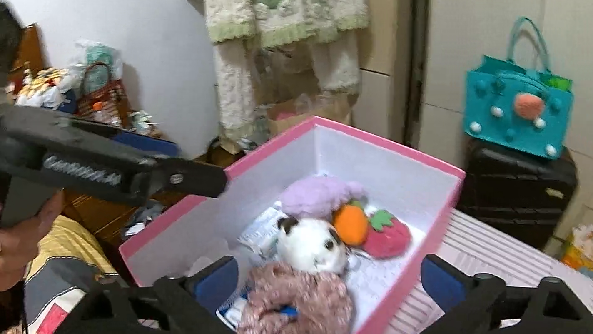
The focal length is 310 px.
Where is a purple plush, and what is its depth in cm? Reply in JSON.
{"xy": [317, 194], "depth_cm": 31.3}
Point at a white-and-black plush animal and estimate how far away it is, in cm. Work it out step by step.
Position in the image: (310, 242)
Edges: (276, 243), (348, 248)
Apparent size = sqrt((348 - 276)**2 + (248 - 243)**2) = 72 px
True size ~ 7.2 cm
Depth = focal length * true size / apparent size = 310 * 7.2 / 72 = 31.0 cm
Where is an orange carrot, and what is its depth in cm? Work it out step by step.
Position in the image: (352, 224)
Edges: (341, 206), (363, 242)
Apparent size = sqrt((363 - 341)**2 + (242 - 206)**2) = 42 px
True size ~ 4.6 cm
Depth = focal length * true size / apparent size = 310 * 4.6 / 42 = 34.0 cm
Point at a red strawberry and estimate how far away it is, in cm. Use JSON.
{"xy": [389, 236], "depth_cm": 32.8}
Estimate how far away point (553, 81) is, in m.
0.655
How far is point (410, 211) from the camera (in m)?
0.369
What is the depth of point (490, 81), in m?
0.667
